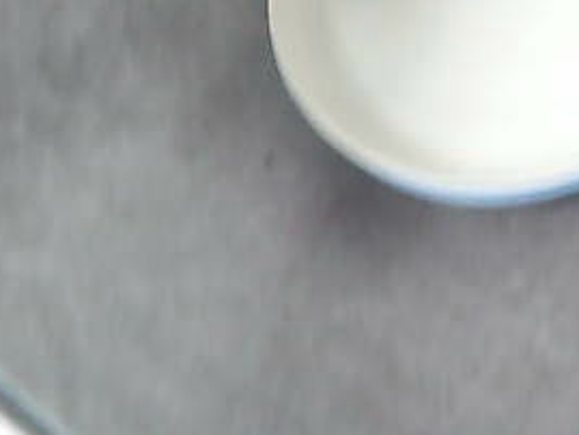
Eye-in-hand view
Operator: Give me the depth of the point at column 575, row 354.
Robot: 343mm.
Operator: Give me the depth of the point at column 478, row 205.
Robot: 383mm.
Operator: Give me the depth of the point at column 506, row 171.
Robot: 372mm.
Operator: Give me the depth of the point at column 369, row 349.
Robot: 384mm.
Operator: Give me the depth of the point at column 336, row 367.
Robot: 388mm.
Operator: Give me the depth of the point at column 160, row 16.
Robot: 502mm.
